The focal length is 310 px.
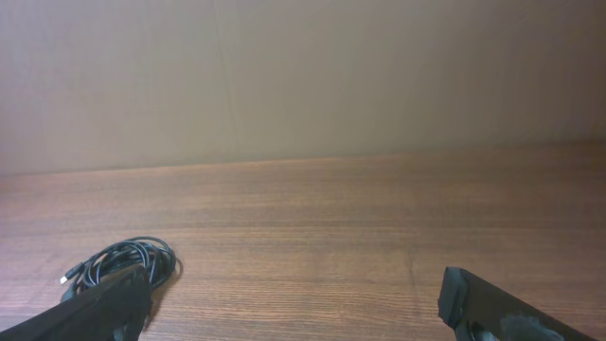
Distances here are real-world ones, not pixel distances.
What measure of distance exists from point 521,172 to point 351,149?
29.3 centimetres

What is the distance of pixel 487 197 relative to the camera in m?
0.44

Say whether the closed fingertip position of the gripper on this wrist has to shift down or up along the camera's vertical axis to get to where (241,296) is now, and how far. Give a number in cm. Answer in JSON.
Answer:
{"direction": "down", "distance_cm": 10.1}

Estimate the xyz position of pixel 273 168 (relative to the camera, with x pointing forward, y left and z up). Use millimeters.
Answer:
(613, 53, 3)

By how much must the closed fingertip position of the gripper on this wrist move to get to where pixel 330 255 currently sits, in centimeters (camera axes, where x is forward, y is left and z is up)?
(27.7, -3.8, -6.9)

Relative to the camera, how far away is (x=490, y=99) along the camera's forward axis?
1.853 feet

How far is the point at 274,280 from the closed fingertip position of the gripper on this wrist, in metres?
0.27

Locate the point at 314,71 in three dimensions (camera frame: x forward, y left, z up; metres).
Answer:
(0.573, -0.028, 0.183)

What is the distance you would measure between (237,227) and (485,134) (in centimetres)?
50.0

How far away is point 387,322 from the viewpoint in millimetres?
282

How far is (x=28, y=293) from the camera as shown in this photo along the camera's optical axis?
0.37 m

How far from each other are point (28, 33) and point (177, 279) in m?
0.60

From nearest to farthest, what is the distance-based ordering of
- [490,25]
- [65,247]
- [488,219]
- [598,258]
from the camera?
[598,258], [488,219], [65,247], [490,25]

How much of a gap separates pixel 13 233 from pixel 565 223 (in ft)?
2.64

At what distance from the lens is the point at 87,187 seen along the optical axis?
633 millimetres

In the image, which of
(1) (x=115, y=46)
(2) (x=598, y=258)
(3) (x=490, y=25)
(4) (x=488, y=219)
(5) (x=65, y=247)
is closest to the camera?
(2) (x=598, y=258)

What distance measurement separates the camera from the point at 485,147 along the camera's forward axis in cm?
59.2

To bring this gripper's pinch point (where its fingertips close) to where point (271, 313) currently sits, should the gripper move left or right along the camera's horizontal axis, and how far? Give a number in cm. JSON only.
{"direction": "left", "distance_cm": 2.8}

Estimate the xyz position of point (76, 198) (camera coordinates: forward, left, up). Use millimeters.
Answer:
(588, 432, -56)

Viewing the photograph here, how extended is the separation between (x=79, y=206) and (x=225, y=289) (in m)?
0.40

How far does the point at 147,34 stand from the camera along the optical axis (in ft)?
1.88

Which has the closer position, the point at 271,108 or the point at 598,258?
the point at 598,258

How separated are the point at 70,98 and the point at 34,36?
0.12 metres

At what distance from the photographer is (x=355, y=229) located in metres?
0.41

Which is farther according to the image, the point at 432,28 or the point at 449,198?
the point at 432,28

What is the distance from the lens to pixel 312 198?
0.49m

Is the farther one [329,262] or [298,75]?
[298,75]
